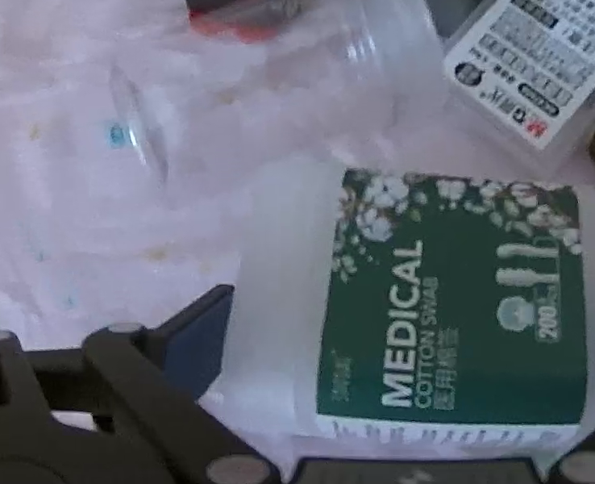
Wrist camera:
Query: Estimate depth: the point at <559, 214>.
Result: About 0.123 m from the camera.
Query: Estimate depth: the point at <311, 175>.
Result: About 0.138 m from the camera.
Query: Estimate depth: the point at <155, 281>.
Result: About 0.182 m from the camera.
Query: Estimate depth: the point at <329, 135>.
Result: About 0.194 m from the camera.
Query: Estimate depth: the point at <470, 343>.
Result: About 0.115 m from the camera.
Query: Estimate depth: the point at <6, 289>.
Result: About 0.189 m from the camera.
